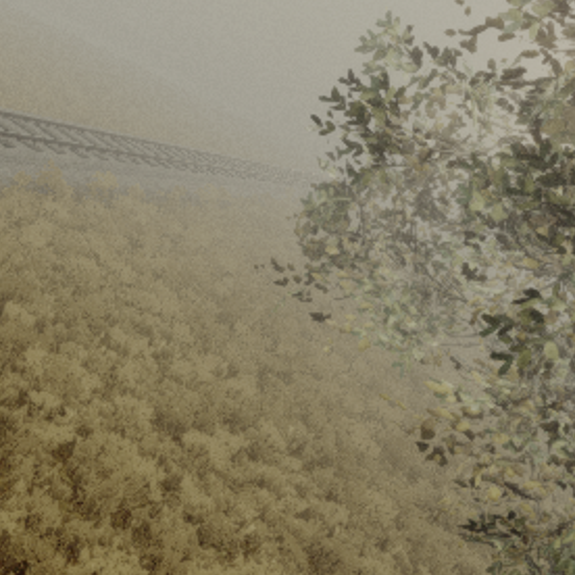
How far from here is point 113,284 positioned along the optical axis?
12.8 metres

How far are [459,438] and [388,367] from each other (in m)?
2.25

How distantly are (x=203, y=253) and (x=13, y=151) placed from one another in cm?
586

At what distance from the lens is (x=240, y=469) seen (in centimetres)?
975

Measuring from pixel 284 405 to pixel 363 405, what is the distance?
3.82 metres

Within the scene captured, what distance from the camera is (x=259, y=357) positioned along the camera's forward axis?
546 inches

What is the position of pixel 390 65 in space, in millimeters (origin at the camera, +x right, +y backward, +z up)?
(1184, -8426, 2718)

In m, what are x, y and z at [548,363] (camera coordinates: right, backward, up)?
(2.87, -8.50, -0.85)

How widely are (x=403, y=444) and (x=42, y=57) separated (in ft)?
93.7

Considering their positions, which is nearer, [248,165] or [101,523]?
[101,523]

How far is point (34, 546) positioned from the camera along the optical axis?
19.5ft

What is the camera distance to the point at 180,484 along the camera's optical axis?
850 cm

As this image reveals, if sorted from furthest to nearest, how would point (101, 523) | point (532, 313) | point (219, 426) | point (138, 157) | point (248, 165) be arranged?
point (248, 165)
point (138, 157)
point (219, 426)
point (101, 523)
point (532, 313)

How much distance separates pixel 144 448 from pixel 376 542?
12.5ft

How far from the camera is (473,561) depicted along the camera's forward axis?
37.5 ft

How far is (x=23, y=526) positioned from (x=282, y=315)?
38.7 ft

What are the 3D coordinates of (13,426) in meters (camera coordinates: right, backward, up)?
(-3.33, -7.69, -1.69)

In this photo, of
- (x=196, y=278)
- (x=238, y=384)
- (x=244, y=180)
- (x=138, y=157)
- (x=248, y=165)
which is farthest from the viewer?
(x=248, y=165)

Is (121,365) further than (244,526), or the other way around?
(121,365)

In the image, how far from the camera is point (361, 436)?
42.8 ft

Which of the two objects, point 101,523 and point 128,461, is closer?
point 101,523

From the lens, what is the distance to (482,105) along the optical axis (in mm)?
7967

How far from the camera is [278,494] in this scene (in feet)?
33.6
